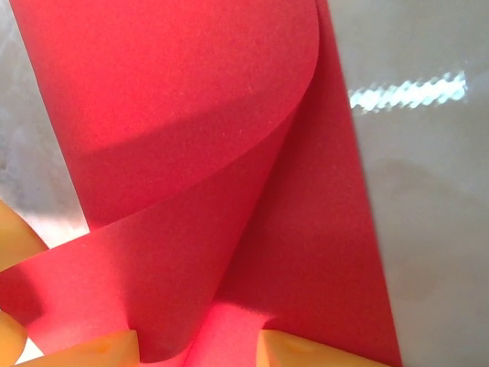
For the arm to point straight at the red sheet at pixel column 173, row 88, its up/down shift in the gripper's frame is 6.2 cm up.
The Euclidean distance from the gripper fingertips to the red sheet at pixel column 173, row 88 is 6.4 cm.
